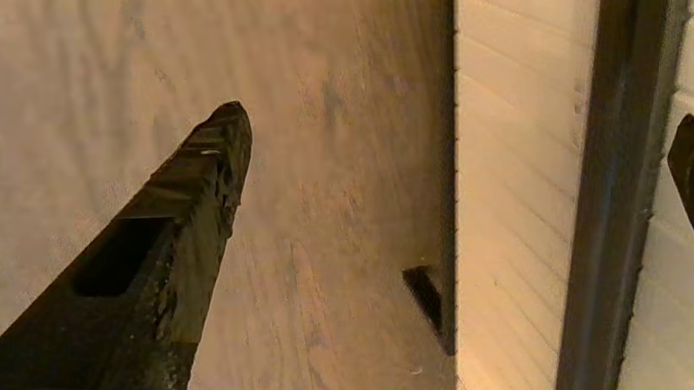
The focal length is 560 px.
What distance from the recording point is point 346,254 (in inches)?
19.45

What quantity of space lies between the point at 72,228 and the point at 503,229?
0.983 ft

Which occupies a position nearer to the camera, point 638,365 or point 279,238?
point 638,365

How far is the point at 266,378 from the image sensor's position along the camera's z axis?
531mm

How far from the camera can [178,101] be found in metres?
0.395

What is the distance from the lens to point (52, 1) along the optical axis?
13.67 inches

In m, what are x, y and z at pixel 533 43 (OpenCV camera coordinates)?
(0.076, -0.062, 0.221)

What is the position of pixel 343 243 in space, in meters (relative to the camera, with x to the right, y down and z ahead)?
(-0.001, 0.041, 0.488)

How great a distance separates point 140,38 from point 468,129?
0.714ft

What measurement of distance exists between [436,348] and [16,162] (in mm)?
401

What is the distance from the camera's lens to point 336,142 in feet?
1.452

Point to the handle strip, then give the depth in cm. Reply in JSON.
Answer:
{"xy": [617, 152], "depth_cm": 16.4}

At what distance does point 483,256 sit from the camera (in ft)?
1.061

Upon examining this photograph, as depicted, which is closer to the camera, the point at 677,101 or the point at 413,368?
the point at 677,101

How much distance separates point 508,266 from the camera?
0.290m

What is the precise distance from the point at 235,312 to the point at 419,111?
0.226 m

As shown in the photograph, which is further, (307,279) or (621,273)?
(307,279)

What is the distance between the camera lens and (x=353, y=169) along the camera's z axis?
45.8cm
